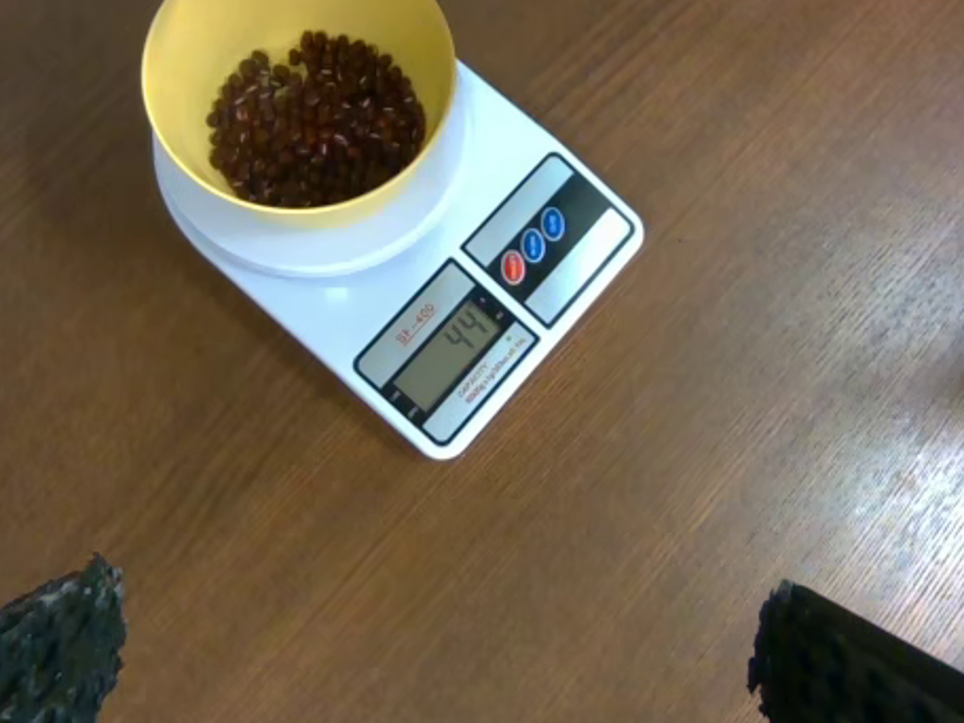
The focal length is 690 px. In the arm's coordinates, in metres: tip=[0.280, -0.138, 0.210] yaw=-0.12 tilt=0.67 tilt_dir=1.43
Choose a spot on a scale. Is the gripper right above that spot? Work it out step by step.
Scale: at (430, 297)
Going straight down, the gripper lands at: (439, 553)
Offset right in the image ≈ -0.007 m
Offset up in the image ≈ 0.113 m
Image right, in the arm's axes = (cos(yaw), sin(yaw)) = (cos(-0.12), sin(-0.12)) = (0.993, -0.120)
Image up, in the arm's axes = (-sin(yaw), cos(yaw)) = (0.120, 0.993)
Move = offset right × image right + offset up × image up = -0.007 × (0.993, -0.120) + 0.113 × (0.120, 0.993) = (0.007, 0.113) m
Target = tip + move = (0.280, -0.138) + (0.007, 0.113) = (0.287, -0.025) m
Length of the move = √(0.007² + 0.113²) = 0.113 m
Lined up (within 0.02 m)? 0.113 ≥ 0.02, so no
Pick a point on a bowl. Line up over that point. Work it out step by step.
Bowl: at (212, 24)
Going straight down, the gripper lands at: (439, 553)
Offset right in the image ≈ -0.098 m
Offset up in the image ≈ 0.214 m
Image right, in the arm's axes = (cos(yaw), sin(yaw)) = (cos(-0.12), sin(-0.12)) = (0.993, -0.120)
Image up, in the arm's axes = (-sin(yaw), cos(yaw)) = (0.120, 0.993)
Move = offset right × image right + offset up × image up = -0.098 × (0.993, -0.120) + 0.214 × (0.120, 0.993) = (-0.072, 0.224) m
Target = tip + move = (0.280, -0.138) + (-0.072, 0.224) = (0.208, 0.086) m
Length of the move = √((-0.072)² + 0.224²) = 0.235 m
Lined up to begin with (within 0.02 m)? 0.235 ≥ 0.02, so no
